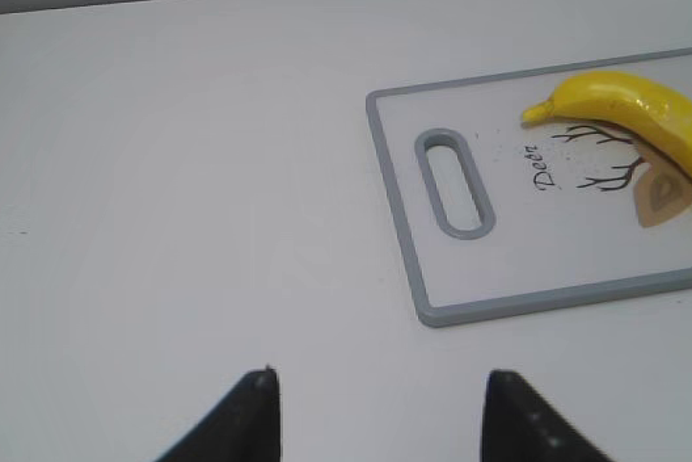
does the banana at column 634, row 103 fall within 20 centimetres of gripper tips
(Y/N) N
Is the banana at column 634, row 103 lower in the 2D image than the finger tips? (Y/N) N
